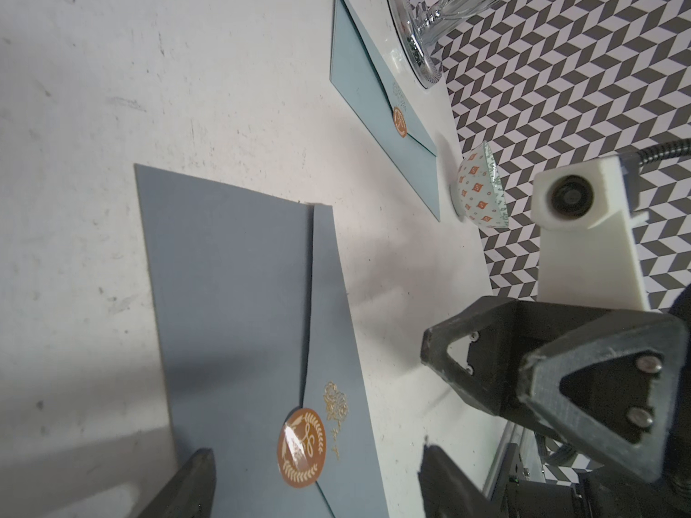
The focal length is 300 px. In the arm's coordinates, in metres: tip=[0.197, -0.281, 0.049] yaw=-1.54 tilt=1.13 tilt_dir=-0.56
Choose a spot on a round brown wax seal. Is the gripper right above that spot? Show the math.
Round brown wax seal: at (302, 434)
Where the gripper would land: (235, 446)
Offset right in the image ≈ 0.037 m
Offset up in the image ≈ 0.003 m
Image right, in the arm's axes = (cos(yaw), sin(yaw)) = (cos(-1.54), sin(-1.54)) = (0.031, -1.000)
Image up, in the arm's axes = (-sin(yaw), cos(yaw)) = (1.000, 0.031)
Move = offset right × image right + offset up × image up = 0.037 × (0.031, -1.000) + 0.003 × (1.000, 0.031) = (0.004, -0.037) m
New position = tip + move = (0.197, -0.281) + (0.004, -0.037) = (0.201, -0.318) m
Length of the move = √(0.004² + (-0.037)²) = 0.037 m
Lined up (within 0.02 m)? 0.037 ≥ 0.02, so no
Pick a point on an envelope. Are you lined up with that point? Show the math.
Envelope: at (361, 75)
Where the gripper would land: (235, 446)
Offset right in the image ≈ 0.103 m
Offset up in the image ≈ 0.280 m
Image right, in the arm's axes = (cos(yaw), sin(yaw)) = (cos(-1.54), sin(-1.54)) = (0.031, -1.000)
Image up, in the arm's axes = (-sin(yaw), cos(yaw)) = (1.000, 0.031)
Move = offset right × image right + offset up × image up = 0.103 × (0.031, -1.000) + 0.280 × (1.000, 0.031) = (0.283, -0.094) m
New position = tip + move = (0.197, -0.281) + (0.283, -0.094) = (0.480, -0.375) m
Length of the move = √(0.283² + (-0.094)²) = 0.298 m
Lined up (within 0.02 m)? 0.298 ≥ 0.02, so no
